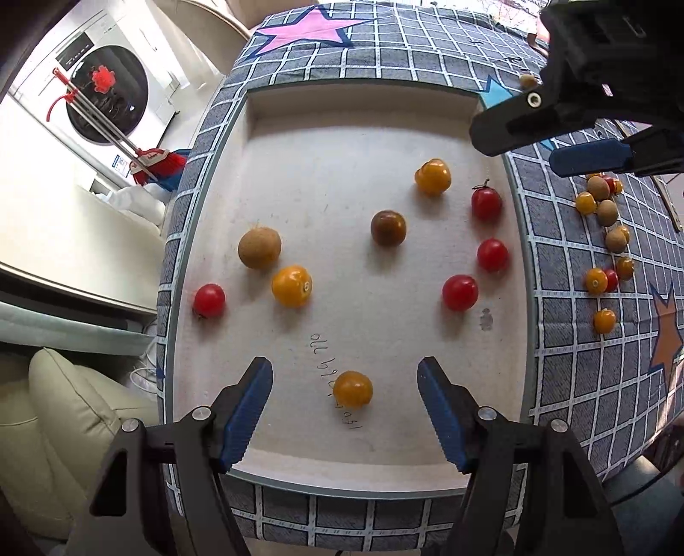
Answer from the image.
### Which of the blue star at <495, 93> or the yellow tomato at <290, 286> would a right-to-left scan of the image pass over first?
[A] the yellow tomato [B] the blue star
[B] the blue star

### Which one, the blue star or the yellow tomato at <290, 286>, is not the leftmost of the two?
[A] the yellow tomato [B] the blue star
[B] the blue star

### If fog creeps into the image from the bottom edge, which of the blue star or the yellow tomato at <290, 286> is swallowed first?
[A] the blue star [B] the yellow tomato
[B] the yellow tomato

